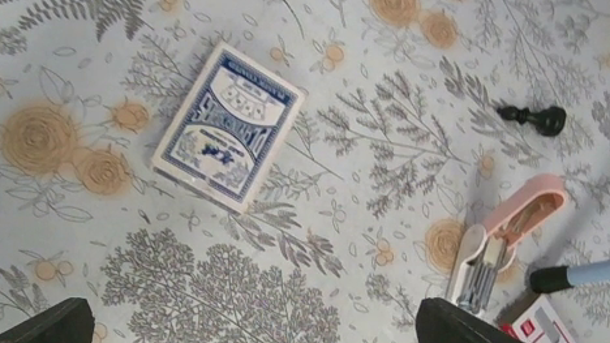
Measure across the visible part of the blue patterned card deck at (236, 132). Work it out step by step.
Physical span ≈ 6.4 cm
Opposite edges: (182, 102), (275, 153)
Span in pixels = √((275 − 182)² + (153 − 102)²) = 106 px
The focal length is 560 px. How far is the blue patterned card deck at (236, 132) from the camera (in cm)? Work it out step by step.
Distance = focal length × physical span ÷ span in pixels = 560 × 6.4 ÷ 106 = 33.8 cm
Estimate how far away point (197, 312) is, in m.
0.345
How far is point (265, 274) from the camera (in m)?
0.359
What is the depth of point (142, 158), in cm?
34.7
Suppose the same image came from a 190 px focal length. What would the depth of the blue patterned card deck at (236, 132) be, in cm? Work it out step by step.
Distance = focal length × physical span ÷ span in pixels = 190 × 6.4 ÷ 106 = 11.5 cm
